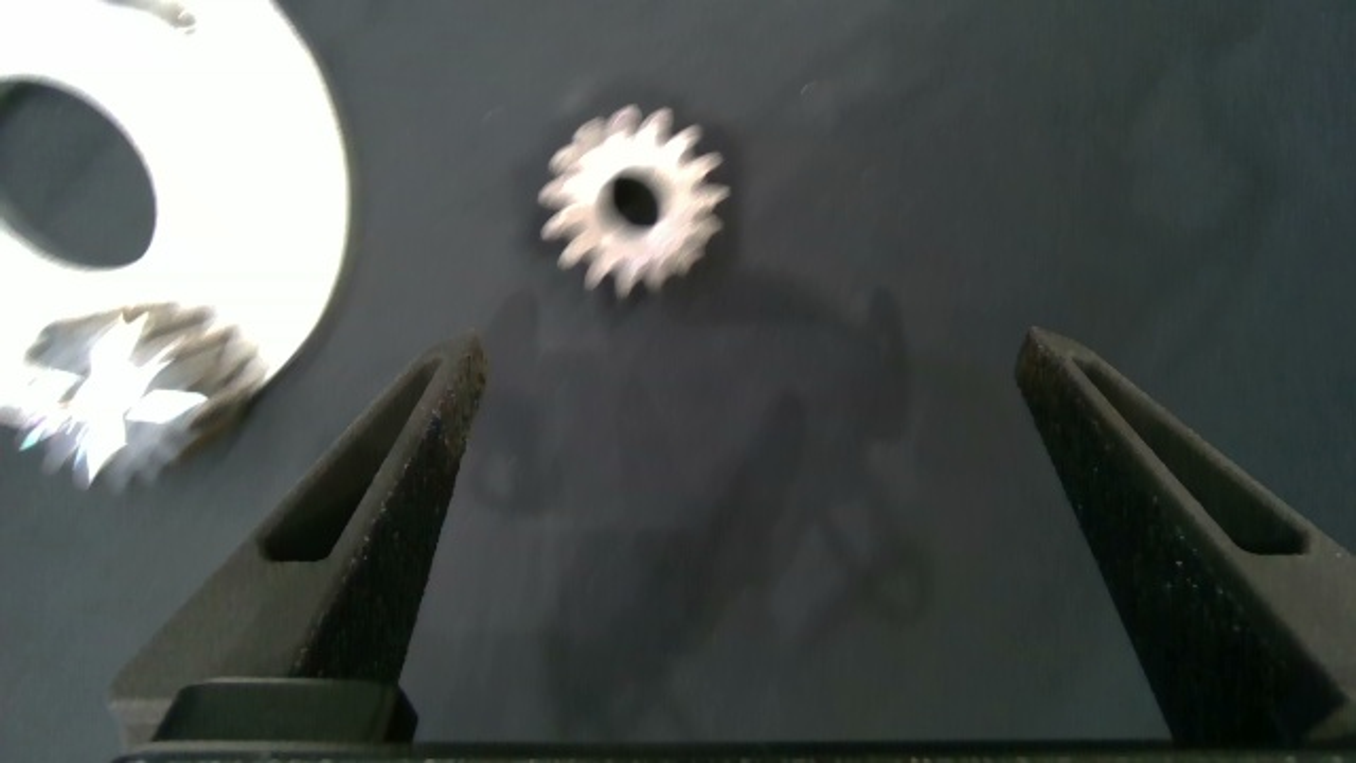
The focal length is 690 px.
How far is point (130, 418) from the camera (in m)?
0.17
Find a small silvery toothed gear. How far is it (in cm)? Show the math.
Pixel: (643, 215)
Edge pixels: (566, 147), (702, 252)
Apparent size = √((702 - 566)² + (252 - 147)²) = 172 px
Real size ≈ 4.3 cm
Distance from the camera = focal length · real size / apparent size = 690 · 4.3 / 172 = 17.2 cm
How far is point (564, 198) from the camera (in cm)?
17.7
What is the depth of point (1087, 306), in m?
0.20
